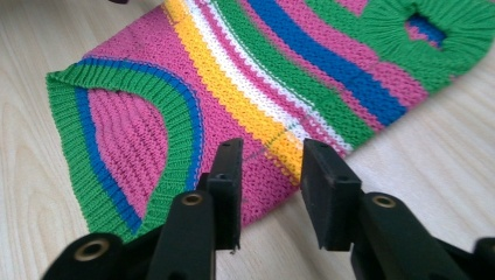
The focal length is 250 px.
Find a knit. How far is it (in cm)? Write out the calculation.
Pixel: (272, 72)
Endpoints: (59, 132), (452, 78)
Span in the image = √((452 - 59)² + (132 - 78)²) = 397 px
Physical span ≈ 22.7 cm
Distance = focal length × physical span / span in the image = 250 × 22.7 / 397 = 14.3 cm
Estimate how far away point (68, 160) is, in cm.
15.3
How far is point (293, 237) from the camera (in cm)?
11.9
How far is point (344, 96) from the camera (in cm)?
13.3
